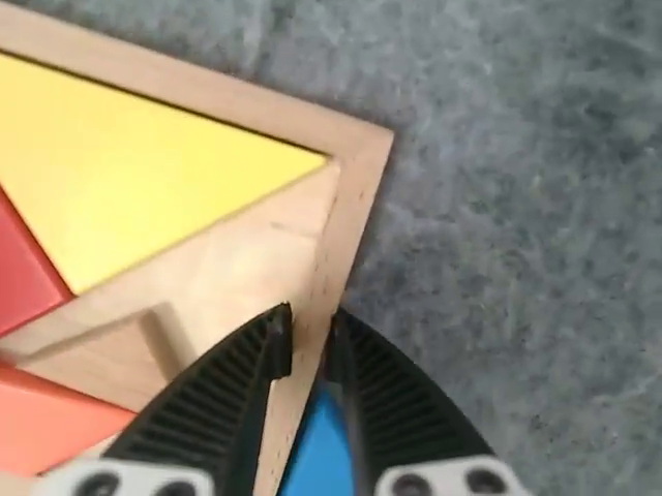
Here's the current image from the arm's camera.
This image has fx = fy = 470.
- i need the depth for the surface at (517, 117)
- 11.7 cm.
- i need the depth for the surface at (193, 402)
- 9.2 cm.
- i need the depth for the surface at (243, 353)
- 10.7 cm.
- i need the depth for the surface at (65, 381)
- 13.0 cm.
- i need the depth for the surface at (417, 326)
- 12.7 cm.
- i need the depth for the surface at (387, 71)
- 11.4 cm.
